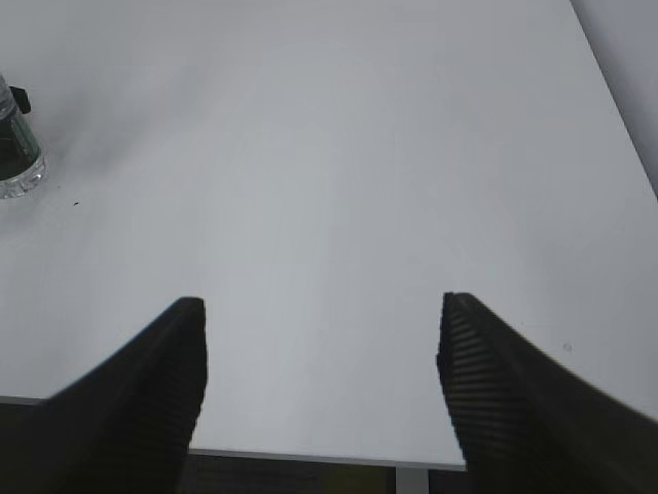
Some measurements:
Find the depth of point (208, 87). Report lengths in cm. 52.6 cm.
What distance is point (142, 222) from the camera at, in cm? 42.0 cm.
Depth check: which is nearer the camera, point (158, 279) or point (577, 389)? Point (577, 389).
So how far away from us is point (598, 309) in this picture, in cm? 39.0 cm.
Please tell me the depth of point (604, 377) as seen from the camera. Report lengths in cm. 35.9 cm.
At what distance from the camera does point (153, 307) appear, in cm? 37.5 cm.
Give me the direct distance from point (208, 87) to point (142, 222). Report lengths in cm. 17.9 cm.
